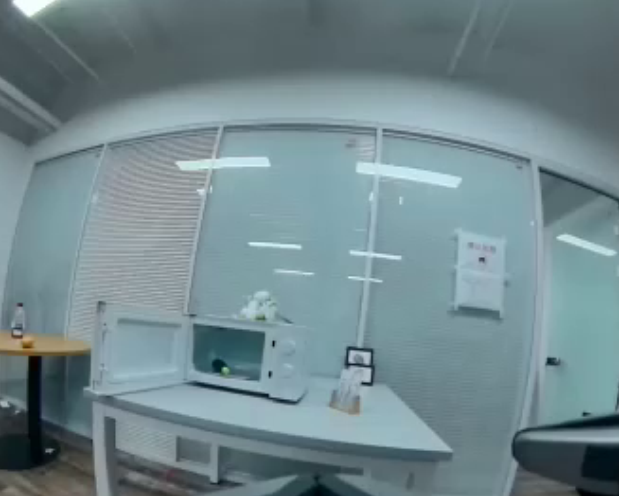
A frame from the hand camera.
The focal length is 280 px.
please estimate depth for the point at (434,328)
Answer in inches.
59.3 in
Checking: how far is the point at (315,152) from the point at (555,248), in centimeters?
179.4 cm
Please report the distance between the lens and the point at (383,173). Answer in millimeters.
1833 mm
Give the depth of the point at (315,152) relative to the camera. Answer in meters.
1.926 m
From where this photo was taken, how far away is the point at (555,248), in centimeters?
171.9 cm
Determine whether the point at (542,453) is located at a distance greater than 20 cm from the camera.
no
